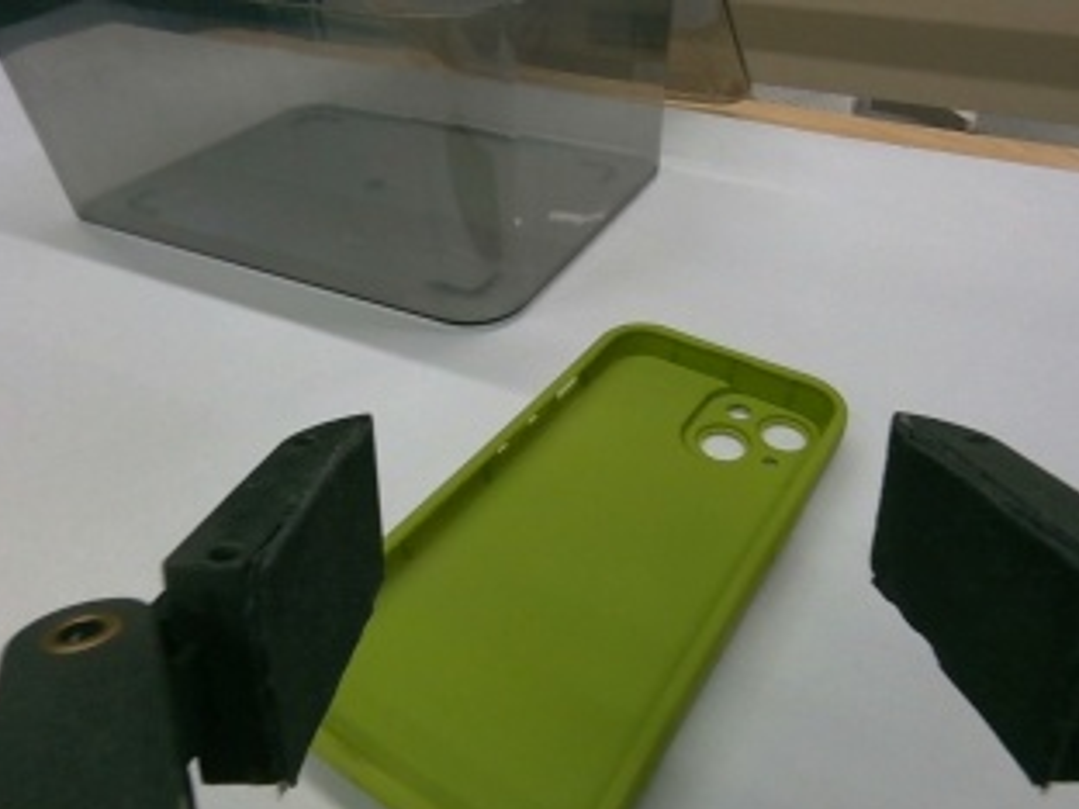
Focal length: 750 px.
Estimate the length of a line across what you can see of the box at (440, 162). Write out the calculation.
Physical size ≈ 25.2 cm
Endpoints: (53, 162), (655, 162)
Size in pixels = 655 - 53 = 602 px
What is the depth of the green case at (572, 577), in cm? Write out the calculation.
Physical size ≈ 7.5 cm
Endpoints: (434, 499), (714, 658)
Size in pixels = √((714 - 434)² + (658 - 499)²) = 322 px
Depth = focal length · physical size / size in pixels = 750 · 7.5 / 322 = 17.5 cm
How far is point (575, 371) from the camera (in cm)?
22.0
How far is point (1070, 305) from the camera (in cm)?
26.2
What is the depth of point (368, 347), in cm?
25.0
